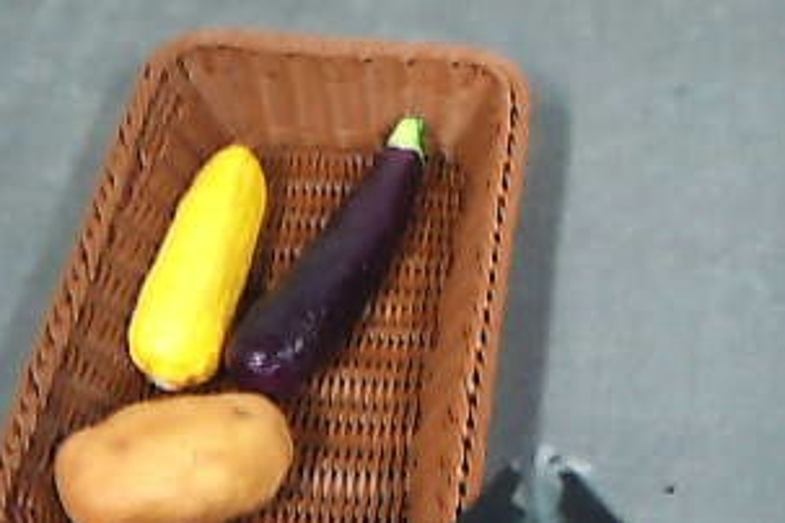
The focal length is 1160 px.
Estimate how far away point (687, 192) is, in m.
0.622
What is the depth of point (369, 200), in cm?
55.5
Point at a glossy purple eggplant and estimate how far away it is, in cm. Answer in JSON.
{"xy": [327, 265], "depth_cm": 52.9}
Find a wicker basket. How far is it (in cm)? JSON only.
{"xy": [379, 420], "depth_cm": 53.2}
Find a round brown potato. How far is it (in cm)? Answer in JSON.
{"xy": [174, 464], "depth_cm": 45.5}
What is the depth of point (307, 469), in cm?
51.8
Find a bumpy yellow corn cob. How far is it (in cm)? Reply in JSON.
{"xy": [200, 265], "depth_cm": 52.2}
